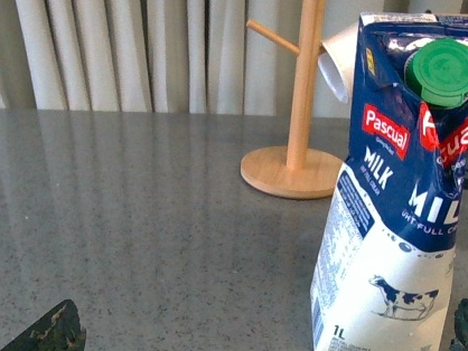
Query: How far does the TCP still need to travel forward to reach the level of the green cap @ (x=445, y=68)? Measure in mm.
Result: Roughly 128 mm.
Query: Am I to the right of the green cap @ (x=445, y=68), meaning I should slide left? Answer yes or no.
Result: No.
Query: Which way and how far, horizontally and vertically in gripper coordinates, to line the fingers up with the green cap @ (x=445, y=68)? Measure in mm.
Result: 93 mm to the right / 26 mm up.
